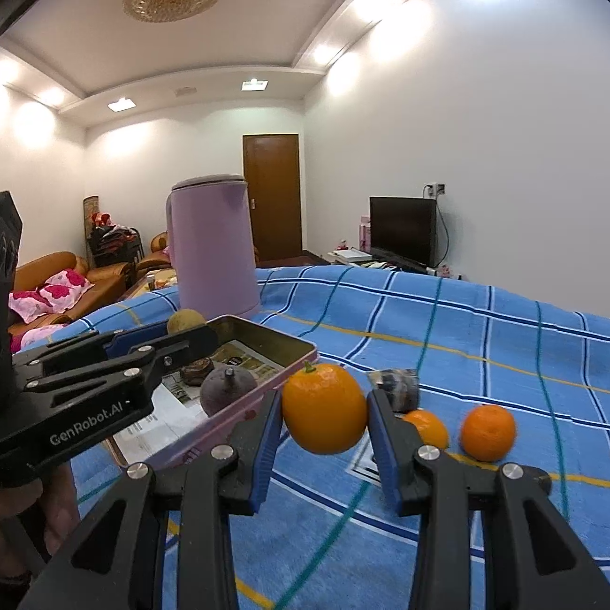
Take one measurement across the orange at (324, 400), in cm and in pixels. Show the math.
Real span ≈ 3.8 cm
Opposite edges: (324, 363), (324, 454)
Span in the image = 454 − 363 = 91 px
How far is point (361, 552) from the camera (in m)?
0.13
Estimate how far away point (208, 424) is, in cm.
17.4
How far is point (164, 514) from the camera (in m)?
0.06
